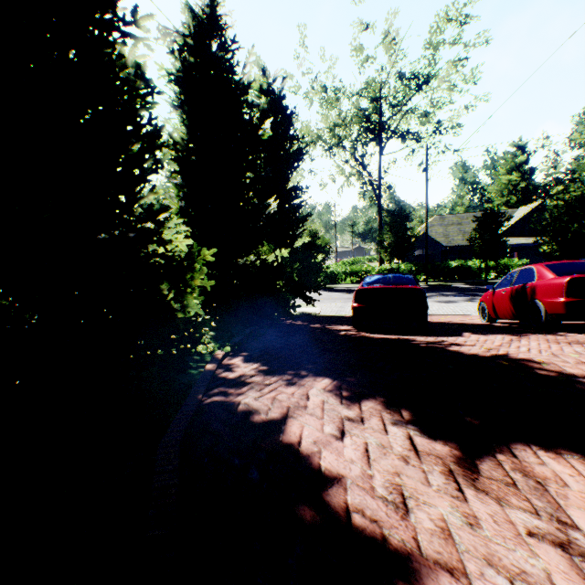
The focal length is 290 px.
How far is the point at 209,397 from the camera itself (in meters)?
3.69

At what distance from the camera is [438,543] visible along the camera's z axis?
166cm

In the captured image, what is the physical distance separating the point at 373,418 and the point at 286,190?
12755 mm

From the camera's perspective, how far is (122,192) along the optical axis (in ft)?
17.9

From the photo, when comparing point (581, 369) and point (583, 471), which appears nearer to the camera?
point (583, 471)

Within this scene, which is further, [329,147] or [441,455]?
[329,147]

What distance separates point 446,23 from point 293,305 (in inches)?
993

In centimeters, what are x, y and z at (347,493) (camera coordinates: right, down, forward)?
(39, 141, 205)

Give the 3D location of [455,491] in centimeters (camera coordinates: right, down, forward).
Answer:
(112, 137, 201)

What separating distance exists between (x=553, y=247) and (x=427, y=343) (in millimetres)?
14882

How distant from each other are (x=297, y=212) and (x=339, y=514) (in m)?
14.5

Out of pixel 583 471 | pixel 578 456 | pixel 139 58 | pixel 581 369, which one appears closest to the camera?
pixel 583 471

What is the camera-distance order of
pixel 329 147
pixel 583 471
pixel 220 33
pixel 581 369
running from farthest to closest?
pixel 329 147
pixel 220 33
pixel 581 369
pixel 583 471

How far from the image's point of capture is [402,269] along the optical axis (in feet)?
96.8

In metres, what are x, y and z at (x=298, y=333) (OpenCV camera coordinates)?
(0.16, 1.10, 7.89)

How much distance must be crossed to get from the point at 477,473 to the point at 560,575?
0.69m

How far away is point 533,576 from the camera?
57.9 inches

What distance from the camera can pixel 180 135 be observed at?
8.41m

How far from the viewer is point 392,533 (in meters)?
1.74

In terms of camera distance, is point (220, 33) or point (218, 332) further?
point (220, 33)

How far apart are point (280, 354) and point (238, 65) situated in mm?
9103

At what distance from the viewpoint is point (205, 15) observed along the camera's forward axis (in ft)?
30.1

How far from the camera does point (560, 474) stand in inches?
82.5
